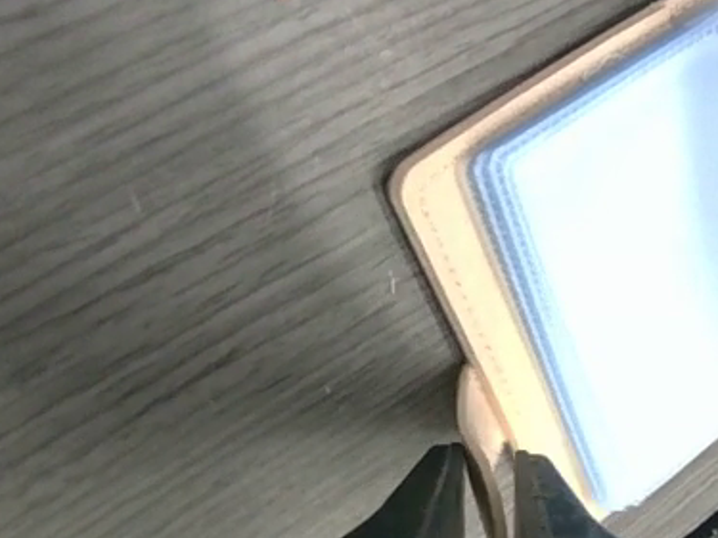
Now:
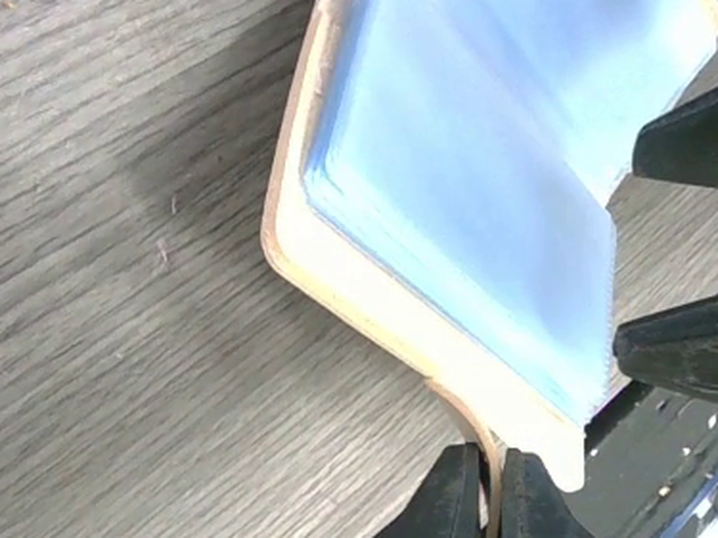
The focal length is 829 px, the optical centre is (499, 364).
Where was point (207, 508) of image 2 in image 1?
out of view
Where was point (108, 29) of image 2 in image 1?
[381, 26]
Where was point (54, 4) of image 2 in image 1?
out of view
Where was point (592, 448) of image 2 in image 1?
out of view
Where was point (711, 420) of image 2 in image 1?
out of view
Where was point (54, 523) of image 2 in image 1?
out of view
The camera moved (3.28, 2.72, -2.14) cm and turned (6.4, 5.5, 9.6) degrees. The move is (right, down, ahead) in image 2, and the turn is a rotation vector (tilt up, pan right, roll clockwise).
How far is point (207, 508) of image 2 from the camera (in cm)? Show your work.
Same point in image 1: out of view, so can't triangulate
Depth by eye ≈ 17.9 cm
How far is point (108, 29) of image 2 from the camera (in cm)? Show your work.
Same point in image 1: (381, 26)
Lens distortion: small
Without the rotation = (381, 26) rotated by (-6.4, -5.5, -9.6) degrees = (258, 154)
Shift in x = 258 − 108 = 150 px
Pixels from centre = 258 − 499 = -241 px
Depth = (focal length × move right − pixels from centre × move ahead) / shift = (829 × 3.28 − (-241) × (-2.14)) / 150 = (2719.12 − 515.74) / 150 = 2203.38 / 150 = 14.7 cm
